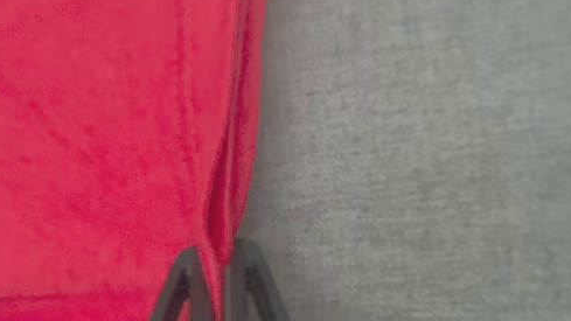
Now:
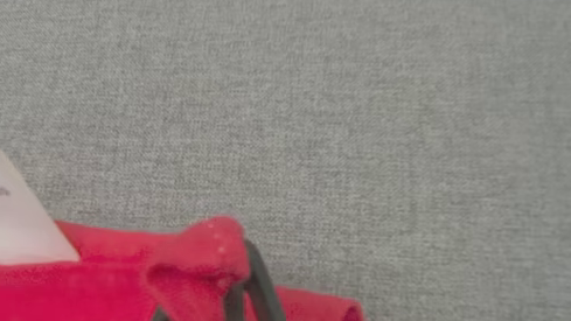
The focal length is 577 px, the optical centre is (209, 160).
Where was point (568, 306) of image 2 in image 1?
out of view
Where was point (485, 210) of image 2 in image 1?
out of view
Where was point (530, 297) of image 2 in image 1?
out of view
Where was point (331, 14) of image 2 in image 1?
out of view
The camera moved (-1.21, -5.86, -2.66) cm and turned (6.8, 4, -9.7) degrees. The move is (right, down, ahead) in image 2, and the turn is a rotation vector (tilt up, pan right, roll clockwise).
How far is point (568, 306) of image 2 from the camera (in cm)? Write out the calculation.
In image 1: out of view, so can't triangulate
Depth ≈ 13.5 cm
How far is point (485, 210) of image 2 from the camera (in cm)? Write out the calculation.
In image 1: out of view, so can't triangulate
Depth ≈ 14.7 cm
